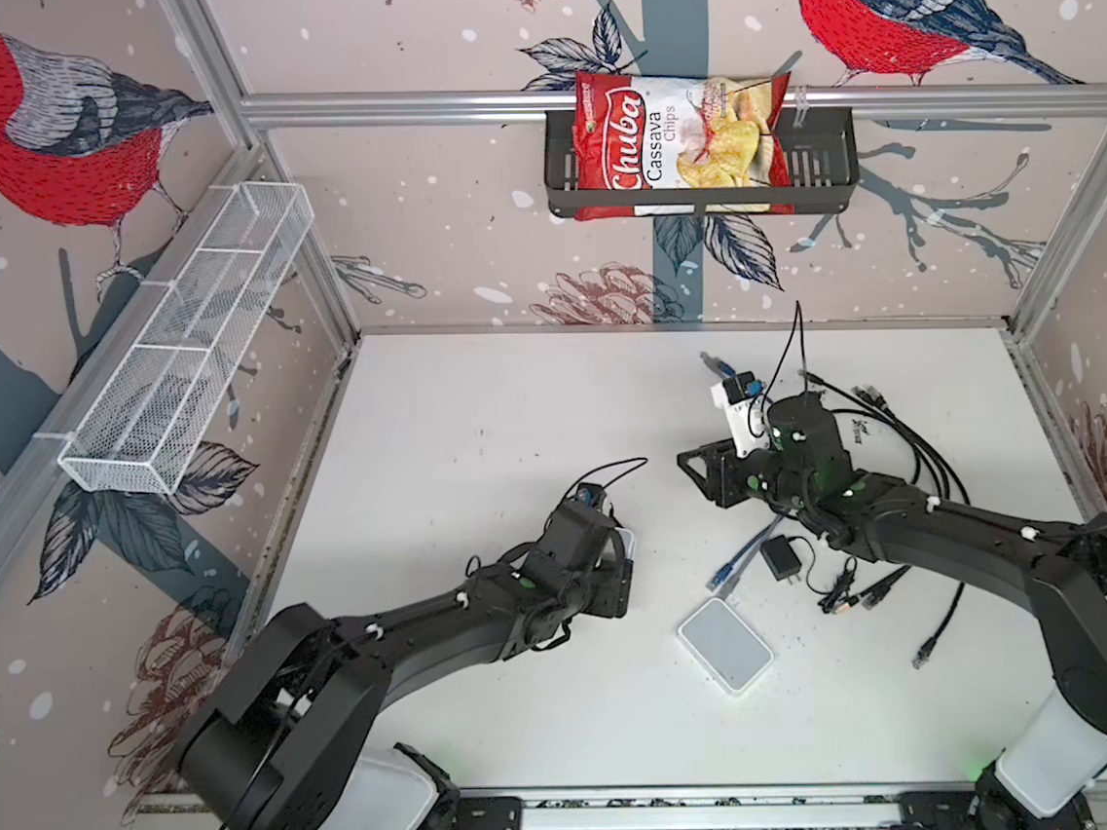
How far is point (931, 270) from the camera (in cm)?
121.9
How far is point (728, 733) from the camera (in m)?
0.830
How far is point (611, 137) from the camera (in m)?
0.909
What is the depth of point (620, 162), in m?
0.909
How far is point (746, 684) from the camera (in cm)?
83.1
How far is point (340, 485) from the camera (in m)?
1.060
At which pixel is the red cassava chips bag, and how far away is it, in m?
(631, 130), 0.907 m
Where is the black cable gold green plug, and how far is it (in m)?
(862, 394), 1.142 m
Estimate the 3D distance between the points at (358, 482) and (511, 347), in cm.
35.4
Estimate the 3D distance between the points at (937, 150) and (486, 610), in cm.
90.5
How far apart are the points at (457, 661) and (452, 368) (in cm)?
70.1
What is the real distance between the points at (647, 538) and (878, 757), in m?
0.372
